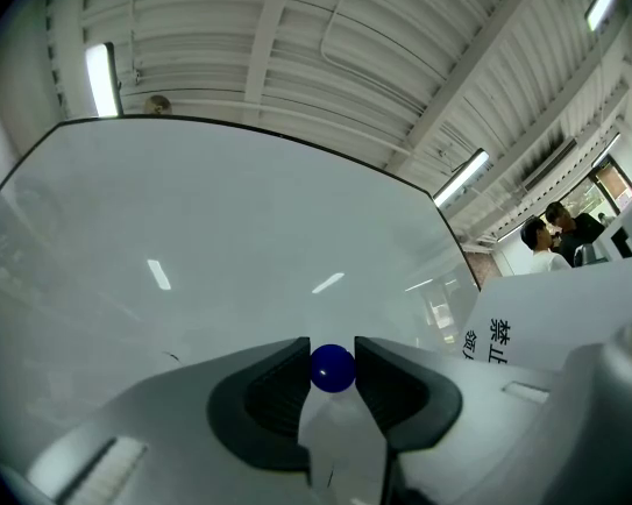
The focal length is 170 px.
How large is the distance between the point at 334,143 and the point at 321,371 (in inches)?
72.60

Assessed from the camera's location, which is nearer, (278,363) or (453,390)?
(453,390)

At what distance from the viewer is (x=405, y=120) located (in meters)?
1.328

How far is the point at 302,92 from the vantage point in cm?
111.3

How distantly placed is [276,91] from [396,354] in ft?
5.565

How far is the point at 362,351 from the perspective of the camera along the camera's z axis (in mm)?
81

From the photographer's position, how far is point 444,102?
1034 millimetres

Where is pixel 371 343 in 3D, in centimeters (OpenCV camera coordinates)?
(2.8, 4.6, 8.0)

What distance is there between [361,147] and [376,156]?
0.735 feet

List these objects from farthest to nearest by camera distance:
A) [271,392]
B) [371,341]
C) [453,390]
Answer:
[371,341] > [271,392] > [453,390]

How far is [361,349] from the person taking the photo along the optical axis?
0.269 ft

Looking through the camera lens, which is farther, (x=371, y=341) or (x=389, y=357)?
(x=371, y=341)

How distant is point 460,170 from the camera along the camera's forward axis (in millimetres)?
1403

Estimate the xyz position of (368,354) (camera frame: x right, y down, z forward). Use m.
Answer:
(0.024, 0.049, 0.075)

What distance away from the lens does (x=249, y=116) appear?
3.898ft

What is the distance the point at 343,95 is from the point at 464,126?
1.378 m

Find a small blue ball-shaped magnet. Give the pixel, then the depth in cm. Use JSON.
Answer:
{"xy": [332, 368], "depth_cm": 9.1}

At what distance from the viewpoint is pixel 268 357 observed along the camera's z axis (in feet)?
0.219
